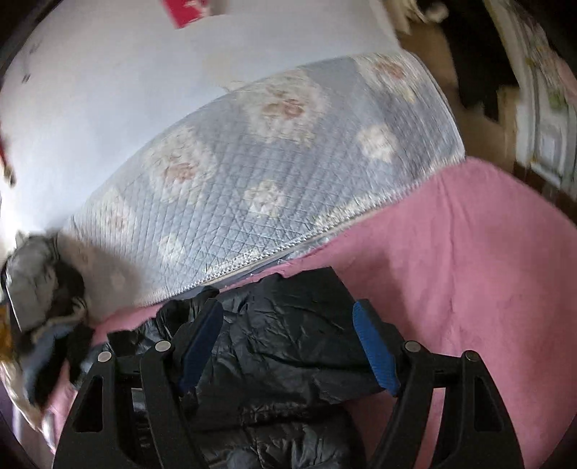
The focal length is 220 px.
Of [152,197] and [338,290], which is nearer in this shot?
[338,290]

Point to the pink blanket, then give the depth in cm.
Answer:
[468,252], 23.7 cm

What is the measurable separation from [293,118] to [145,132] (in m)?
0.43

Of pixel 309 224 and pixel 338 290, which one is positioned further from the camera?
pixel 309 224

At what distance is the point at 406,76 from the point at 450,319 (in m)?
0.55

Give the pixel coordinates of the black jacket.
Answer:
(288, 324)

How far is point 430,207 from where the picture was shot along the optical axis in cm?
33.8

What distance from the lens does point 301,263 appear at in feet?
1.45

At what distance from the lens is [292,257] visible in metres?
0.48

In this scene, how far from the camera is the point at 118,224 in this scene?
526 millimetres

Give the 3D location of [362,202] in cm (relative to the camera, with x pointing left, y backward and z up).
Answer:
(-16.4, -46.8, 8.5)

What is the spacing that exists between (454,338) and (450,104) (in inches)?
22.74

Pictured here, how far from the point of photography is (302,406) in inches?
6.26

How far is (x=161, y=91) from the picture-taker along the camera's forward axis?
43.6cm

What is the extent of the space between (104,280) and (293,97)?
827mm

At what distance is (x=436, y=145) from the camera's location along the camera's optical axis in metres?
0.42

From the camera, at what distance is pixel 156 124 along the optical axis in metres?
0.49

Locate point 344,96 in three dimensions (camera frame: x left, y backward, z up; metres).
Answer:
(-0.129, -0.416, 0.326)

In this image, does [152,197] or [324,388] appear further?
[152,197]

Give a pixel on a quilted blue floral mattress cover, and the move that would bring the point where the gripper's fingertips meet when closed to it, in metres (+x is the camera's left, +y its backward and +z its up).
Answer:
(252, 162), offset (0.079, -0.341, 0.211)
